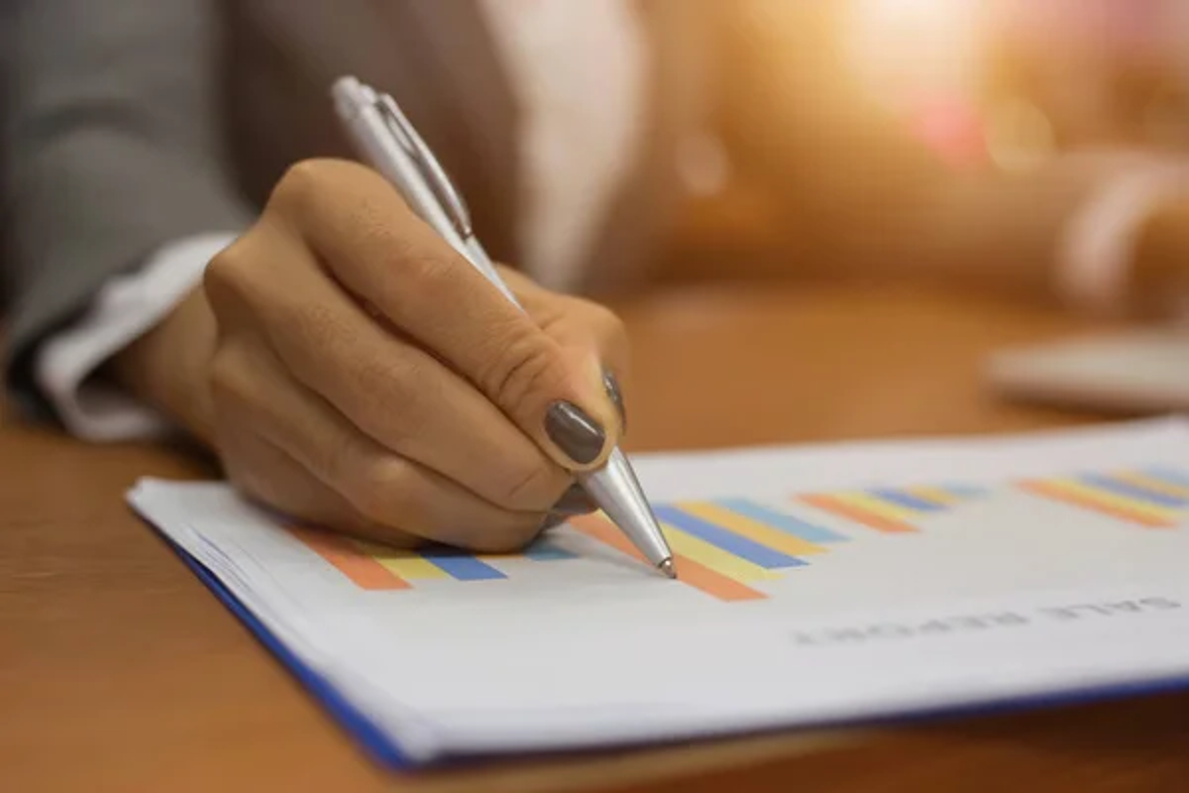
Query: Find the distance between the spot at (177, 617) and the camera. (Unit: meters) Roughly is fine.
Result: 0.42 meters
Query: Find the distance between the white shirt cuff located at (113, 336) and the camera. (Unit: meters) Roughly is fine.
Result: 0.59 meters
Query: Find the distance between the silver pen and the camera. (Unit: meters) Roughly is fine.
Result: 0.48 meters
